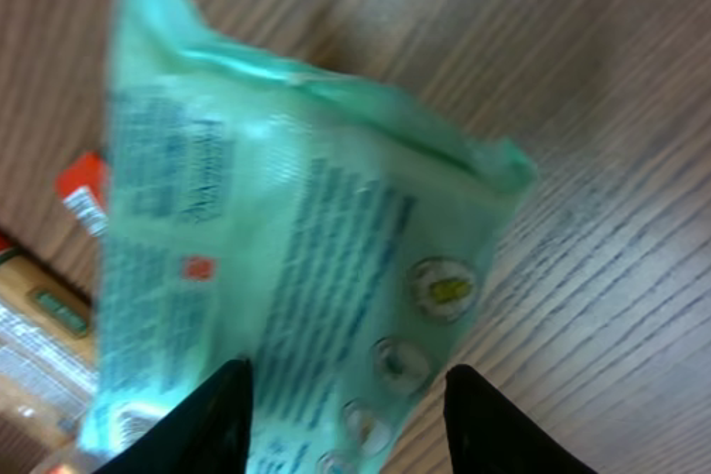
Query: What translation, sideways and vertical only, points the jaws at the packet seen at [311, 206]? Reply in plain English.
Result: Shift 0.007m to the left and 0.041m up.
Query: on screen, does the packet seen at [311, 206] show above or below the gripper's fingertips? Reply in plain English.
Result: In the photo, the packet seen at [311, 206] is above the gripper's fingertips.
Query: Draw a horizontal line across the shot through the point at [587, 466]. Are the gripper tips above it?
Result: Yes.
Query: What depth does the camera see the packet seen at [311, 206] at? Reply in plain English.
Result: Somewhere near 0.077m.
